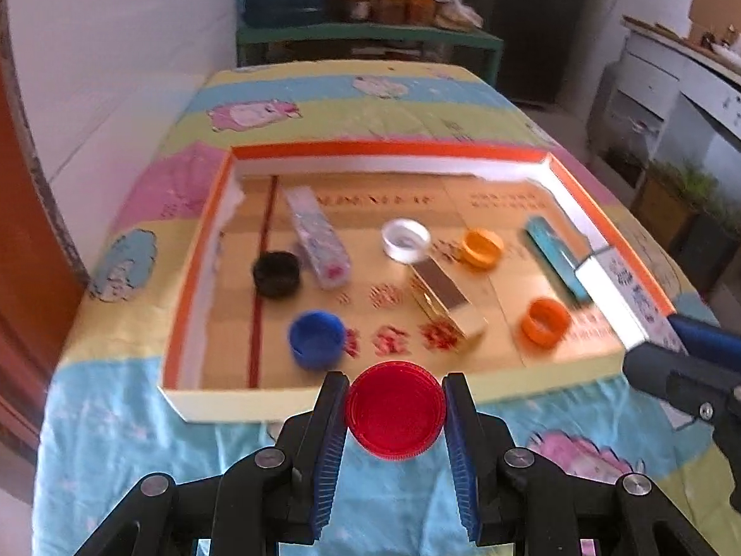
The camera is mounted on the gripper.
(1) If the white cap at x=405, y=240 stays put and the black cap at x=277, y=274 is nudged sideways toward it, is the black cap at x=277, y=274 nudged right or left?
Solution: right
(2) Want the orange-rimmed box at x=197, y=286 farther from the image centre? Push it from which side, right or left?
Solution: right
(3) If a grayscale depth render shows close things white and distant things black, which would be whiter, the red bottle cap at x=395, y=411 or the white cap at x=405, y=240?
Solution: the red bottle cap
(4) As the camera sees it, on which side, left or right, is the red bottle cap at x=395, y=411 free to be touched without a sideways swipe also catching the black cap at x=277, y=274?
Solution: right
